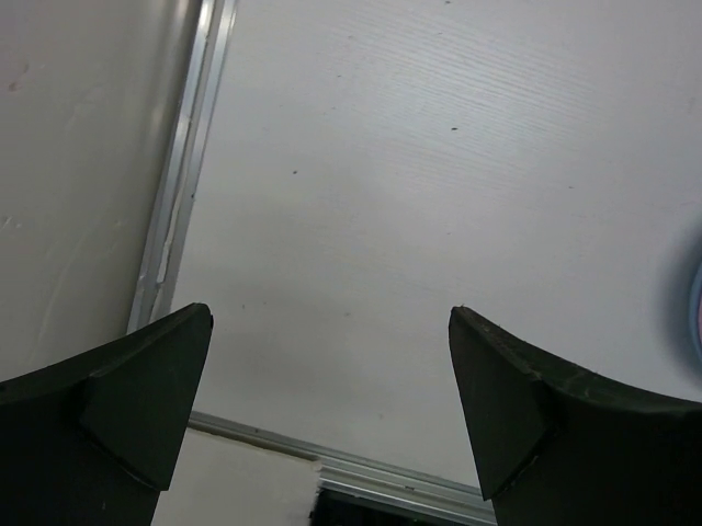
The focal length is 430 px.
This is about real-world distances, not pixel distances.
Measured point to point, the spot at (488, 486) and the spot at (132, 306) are 39.1cm apart.
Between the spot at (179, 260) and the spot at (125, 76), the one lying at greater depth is the spot at (179, 260).
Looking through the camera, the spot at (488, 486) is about 10.9cm away.
